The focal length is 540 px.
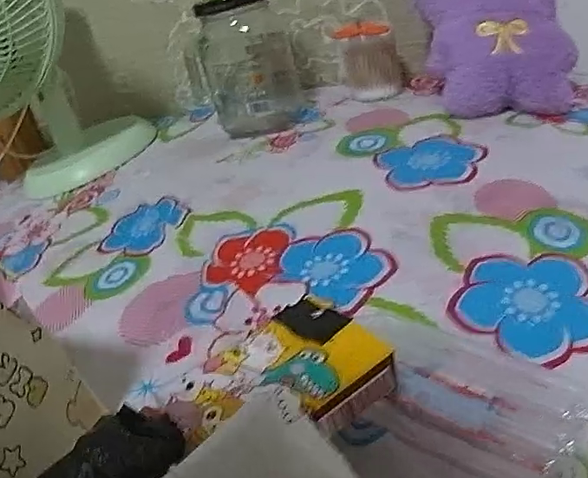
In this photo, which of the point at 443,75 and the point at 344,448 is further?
the point at 443,75

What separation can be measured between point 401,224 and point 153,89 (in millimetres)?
464

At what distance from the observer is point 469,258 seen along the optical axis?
0.278 m

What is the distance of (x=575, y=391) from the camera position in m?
0.189

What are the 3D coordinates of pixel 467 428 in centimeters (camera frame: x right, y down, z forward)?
(6.7, 7.1, 18.8)

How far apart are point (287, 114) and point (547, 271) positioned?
0.319 metres

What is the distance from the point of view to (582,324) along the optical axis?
0.219m

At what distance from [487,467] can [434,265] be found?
0.127m

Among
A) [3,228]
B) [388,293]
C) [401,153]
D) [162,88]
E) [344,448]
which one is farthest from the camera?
[162,88]

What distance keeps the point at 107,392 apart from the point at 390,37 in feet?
1.361

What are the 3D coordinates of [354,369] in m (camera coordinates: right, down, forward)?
(0.019, 0.042, 0.168)

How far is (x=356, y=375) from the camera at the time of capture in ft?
0.544

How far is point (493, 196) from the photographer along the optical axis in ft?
1.074

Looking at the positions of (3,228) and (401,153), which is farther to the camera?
(3,228)

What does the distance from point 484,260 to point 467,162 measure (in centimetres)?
12.3

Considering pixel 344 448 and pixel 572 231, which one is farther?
pixel 572 231

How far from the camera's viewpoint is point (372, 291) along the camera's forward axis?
0.893 feet

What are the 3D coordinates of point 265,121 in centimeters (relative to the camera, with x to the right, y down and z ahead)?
(-2.7, -11.4, 50.3)

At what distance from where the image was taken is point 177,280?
0.328 meters

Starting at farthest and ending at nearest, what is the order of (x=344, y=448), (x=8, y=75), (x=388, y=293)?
(x=8, y=75), (x=388, y=293), (x=344, y=448)

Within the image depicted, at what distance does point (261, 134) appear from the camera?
1.679ft

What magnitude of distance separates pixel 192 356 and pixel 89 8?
1.807 feet

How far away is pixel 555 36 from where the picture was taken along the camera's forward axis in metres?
0.414
